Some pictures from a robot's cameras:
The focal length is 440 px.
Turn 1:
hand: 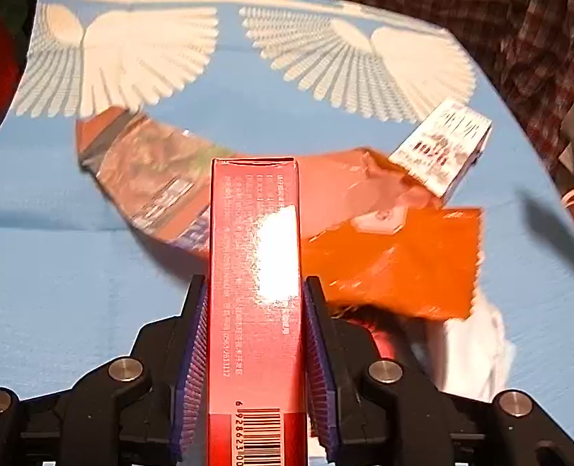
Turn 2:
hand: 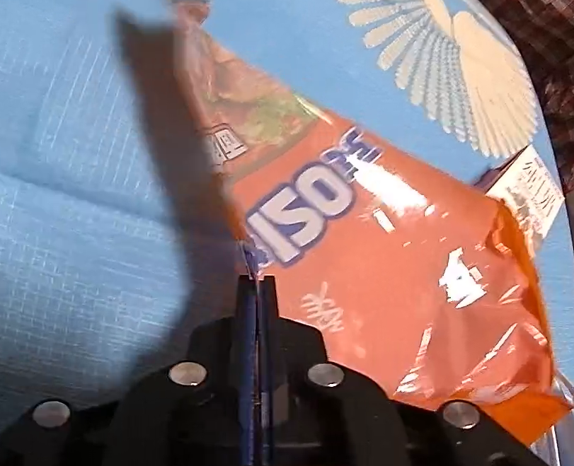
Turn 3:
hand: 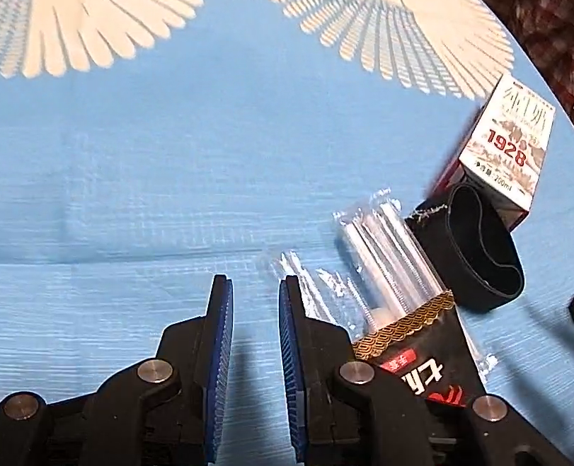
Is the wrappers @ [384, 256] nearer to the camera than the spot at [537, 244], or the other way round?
The wrappers @ [384, 256].

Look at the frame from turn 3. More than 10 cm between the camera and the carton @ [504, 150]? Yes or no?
Yes.

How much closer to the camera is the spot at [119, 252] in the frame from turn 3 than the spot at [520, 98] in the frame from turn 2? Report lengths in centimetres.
19.0 cm.

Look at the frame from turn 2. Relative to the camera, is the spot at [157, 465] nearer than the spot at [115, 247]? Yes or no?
Yes.

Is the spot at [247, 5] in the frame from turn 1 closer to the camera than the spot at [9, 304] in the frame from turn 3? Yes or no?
No.

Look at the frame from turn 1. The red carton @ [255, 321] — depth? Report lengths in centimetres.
Around 11.1 cm.

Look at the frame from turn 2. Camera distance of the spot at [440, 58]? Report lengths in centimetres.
Around 29.5 cm.

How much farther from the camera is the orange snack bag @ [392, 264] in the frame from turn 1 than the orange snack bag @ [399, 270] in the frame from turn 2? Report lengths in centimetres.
7.3 cm.

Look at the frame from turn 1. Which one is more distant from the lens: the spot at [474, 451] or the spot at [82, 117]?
The spot at [82, 117].

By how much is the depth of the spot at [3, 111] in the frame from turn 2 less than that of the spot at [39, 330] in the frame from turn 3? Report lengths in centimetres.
2.2 cm.

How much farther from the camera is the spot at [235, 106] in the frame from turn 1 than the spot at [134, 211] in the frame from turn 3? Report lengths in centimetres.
16.9 cm.

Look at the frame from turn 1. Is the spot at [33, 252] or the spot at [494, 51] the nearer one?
The spot at [33, 252].

